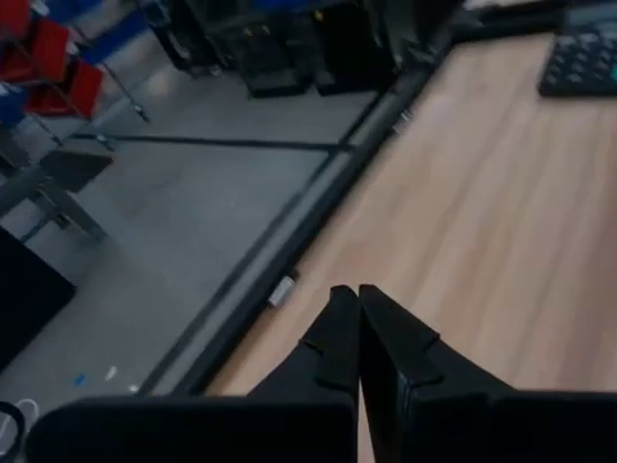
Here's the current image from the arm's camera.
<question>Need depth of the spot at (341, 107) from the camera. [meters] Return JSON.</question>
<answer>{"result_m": 2.51}</answer>
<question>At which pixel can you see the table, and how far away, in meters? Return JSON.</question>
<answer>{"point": [462, 245], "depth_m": 0.37}</answer>
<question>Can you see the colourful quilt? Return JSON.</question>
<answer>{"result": false}</answer>
